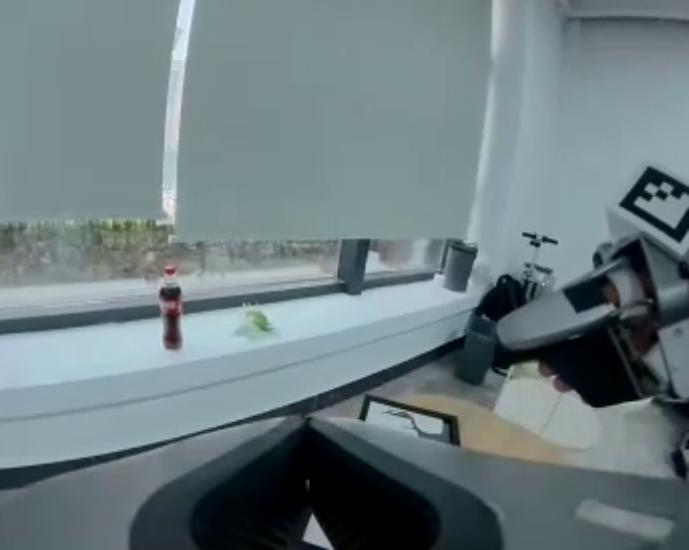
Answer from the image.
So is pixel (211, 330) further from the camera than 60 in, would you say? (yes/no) no
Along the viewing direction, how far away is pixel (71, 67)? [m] 0.496 m
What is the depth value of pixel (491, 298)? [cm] 179.7 cm
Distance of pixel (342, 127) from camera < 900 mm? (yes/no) no
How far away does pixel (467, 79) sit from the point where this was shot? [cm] 148.7 cm
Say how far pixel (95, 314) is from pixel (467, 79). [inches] 81.3 in
